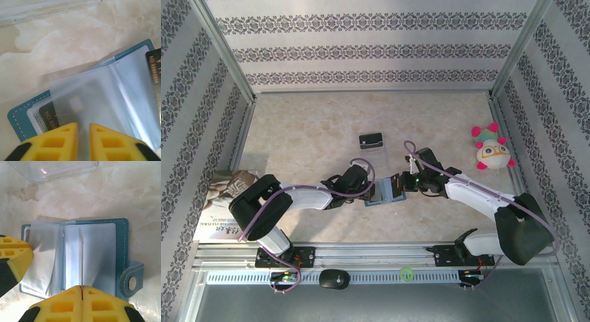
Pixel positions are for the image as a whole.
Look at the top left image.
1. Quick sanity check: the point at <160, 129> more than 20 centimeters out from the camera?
No.
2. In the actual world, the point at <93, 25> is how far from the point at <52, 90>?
7.6 centimeters.
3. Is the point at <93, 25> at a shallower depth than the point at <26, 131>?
No.
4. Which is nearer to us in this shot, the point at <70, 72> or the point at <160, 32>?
The point at <70, 72>.
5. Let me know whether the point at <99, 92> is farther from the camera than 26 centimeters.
No.
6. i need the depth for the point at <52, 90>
9.9 centimeters.
